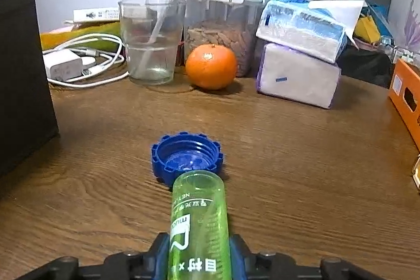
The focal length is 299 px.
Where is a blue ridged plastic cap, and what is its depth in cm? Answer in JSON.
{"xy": [187, 158], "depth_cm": 22.9}
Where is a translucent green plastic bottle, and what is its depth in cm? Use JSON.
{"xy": [199, 252], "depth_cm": 12.8}
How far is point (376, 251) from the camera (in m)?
0.179
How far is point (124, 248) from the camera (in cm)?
17.4
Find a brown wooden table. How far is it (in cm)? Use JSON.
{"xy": [302, 156], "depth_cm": 26.4}
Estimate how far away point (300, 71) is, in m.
0.335
